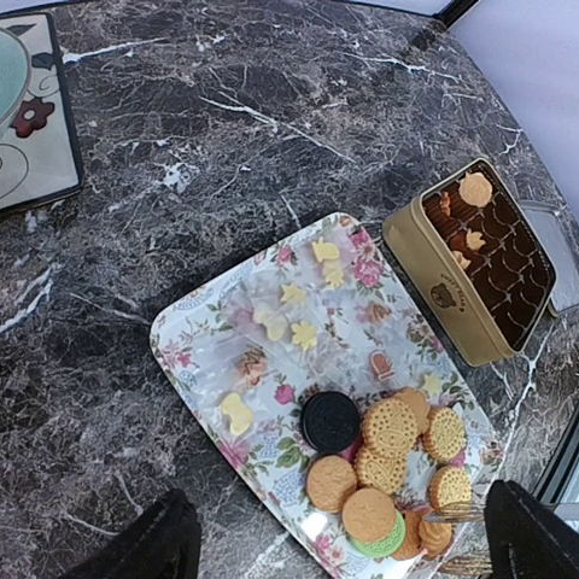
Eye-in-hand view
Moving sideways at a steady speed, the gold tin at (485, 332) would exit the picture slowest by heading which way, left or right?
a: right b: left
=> b: left
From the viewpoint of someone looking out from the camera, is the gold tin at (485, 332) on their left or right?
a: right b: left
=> a: right
